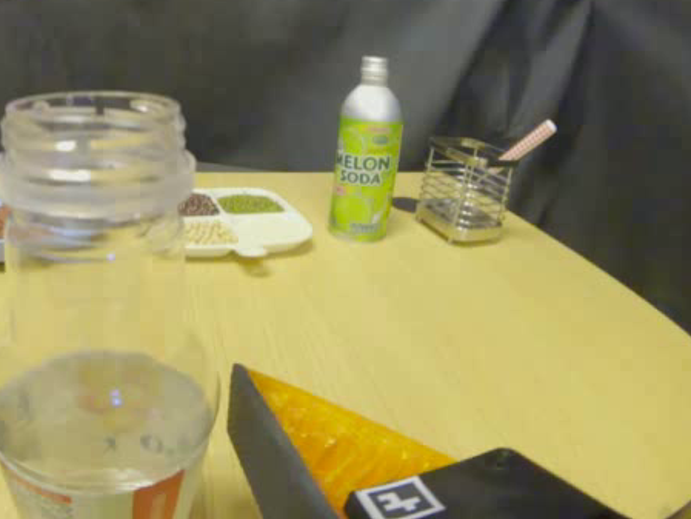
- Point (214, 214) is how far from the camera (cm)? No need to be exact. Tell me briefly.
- It's 50 centimeters away.
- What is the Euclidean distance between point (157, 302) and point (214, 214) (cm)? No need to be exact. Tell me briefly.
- roughly 41 centimeters
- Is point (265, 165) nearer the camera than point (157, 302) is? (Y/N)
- N
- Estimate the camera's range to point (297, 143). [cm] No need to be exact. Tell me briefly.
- I'd say 83 centimeters.
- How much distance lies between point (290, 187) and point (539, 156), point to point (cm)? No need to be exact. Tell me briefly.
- Approximately 53 centimeters.
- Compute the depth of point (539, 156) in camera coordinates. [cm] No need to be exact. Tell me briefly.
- About 90 centimeters.
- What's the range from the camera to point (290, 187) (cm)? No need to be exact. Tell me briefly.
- Depth: 66 centimeters.
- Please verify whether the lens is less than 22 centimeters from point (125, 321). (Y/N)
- Y
